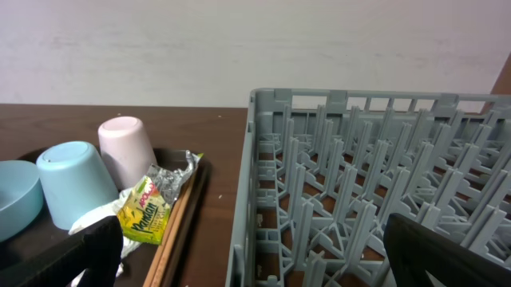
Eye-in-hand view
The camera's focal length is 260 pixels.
So, are my fingers currently left of the blue cup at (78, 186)?
=> No.
In camera terms, the target is the blue cup at (78, 186): what left/right, up/down and forward/back move should the snack wrapper at (144, 212) make to get there?
=> Left: 6.6 cm, up: 3.2 cm, back: 1.8 cm.
